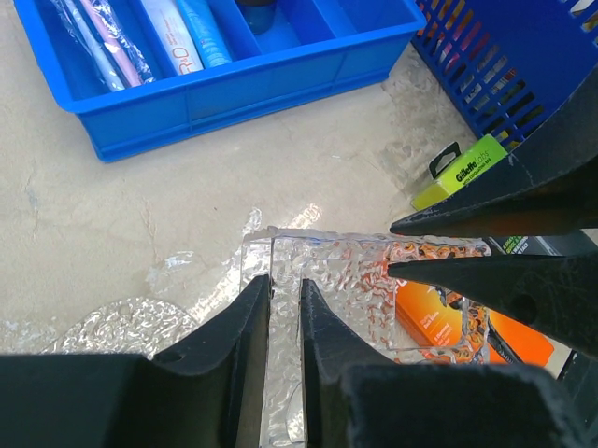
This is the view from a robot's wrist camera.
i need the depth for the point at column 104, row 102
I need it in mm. approx. 261 mm
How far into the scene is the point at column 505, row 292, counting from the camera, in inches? approx. 4 in
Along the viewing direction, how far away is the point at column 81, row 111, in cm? approx. 26 cm
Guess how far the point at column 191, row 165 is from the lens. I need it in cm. approx. 35 cm
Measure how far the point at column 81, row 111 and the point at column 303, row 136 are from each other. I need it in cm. approx. 21 cm
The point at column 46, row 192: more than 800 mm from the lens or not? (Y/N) N
